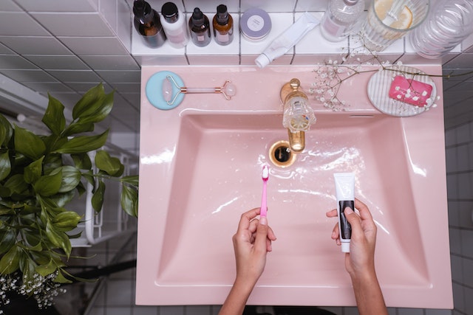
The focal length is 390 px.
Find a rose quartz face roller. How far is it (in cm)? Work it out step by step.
Location: (172, 97)
Edges: (162, 89), (235, 90)
Apparent size = √((235 - 162)² + (90 - 89)²) = 73 px
Real size ≈ 14.3 cm
Depth = focal length × real size / apparent size = 390 × 14.3 / 73 = 76.4 cm
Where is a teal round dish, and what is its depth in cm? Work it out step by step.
Location: (158, 90)
Edges: (155, 73), (171, 108)
Apparent size = √((171 - 155)² + (108 - 73)²) = 38 px
Real size ≈ 7.7 cm
Depth = focal length × real size / apparent size = 390 × 7.7 / 38 = 79.0 cm
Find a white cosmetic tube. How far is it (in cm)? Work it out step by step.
Location: (343, 203)
Edges: (344, 172), (345, 251)
Apparent size = √((345 - 344)² + (251 - 172)²) = 79 px
Real size ≈ 14.0 cm
Depth = focal length × real size / apparent size = 390 × 14.0 / 79 = 69.1 cm
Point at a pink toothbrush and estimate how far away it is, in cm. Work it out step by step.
Location: (264, 195)
Edges: (263, 216), (265, 164)
Apparent size = √((265 - 263)² + (216 - 164)²) = 52 px
Real size ≈ 9.1 cm
Depth = focal length × real size / apparent size = 390 × 9.1 / 52 = 68.2 cm
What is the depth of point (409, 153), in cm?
75.6
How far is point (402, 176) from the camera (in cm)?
77.7
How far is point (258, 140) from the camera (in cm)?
85.3
